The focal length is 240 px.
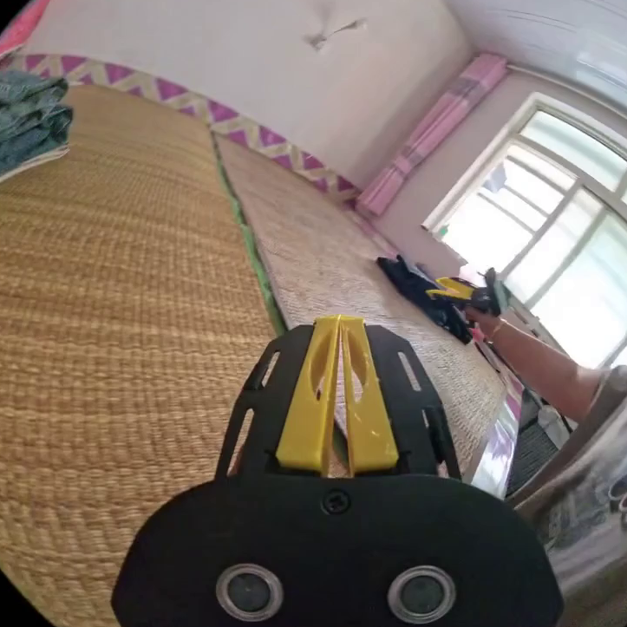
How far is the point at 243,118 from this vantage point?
177.7cm

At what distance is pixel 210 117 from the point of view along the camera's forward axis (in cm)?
164.2

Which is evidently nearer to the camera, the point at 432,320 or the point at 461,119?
the point at 432,320

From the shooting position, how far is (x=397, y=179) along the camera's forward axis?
2.43m

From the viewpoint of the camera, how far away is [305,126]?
80.62 inches

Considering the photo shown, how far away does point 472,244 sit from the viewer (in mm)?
2059

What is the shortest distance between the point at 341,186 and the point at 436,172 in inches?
44.33

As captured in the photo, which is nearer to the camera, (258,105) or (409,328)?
(409,328)

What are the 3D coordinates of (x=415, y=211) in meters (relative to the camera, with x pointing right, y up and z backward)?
(1.084, 1.116, -2.369)

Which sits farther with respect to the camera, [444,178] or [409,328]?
[444,178]

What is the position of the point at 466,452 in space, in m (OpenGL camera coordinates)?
(0.309, -0.291, -0.396)

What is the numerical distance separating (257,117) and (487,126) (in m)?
2.36

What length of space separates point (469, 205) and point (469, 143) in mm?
714

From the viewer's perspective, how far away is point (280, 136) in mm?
2051

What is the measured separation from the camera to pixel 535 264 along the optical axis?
63.06 inches

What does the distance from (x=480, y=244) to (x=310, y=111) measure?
7.054 feet

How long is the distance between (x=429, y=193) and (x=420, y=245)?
1.967 ft

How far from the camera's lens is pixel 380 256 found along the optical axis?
145.4 cm

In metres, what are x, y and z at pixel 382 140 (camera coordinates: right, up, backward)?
(0.745, 2.037, -2.377)

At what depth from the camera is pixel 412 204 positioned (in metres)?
2.40

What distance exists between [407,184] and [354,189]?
669 millimetres
